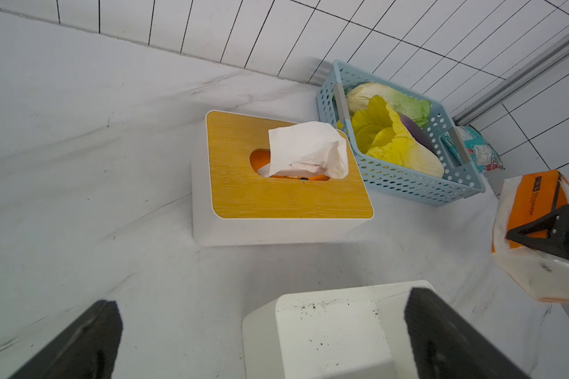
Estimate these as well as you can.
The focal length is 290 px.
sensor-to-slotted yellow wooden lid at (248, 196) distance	30 centimeters
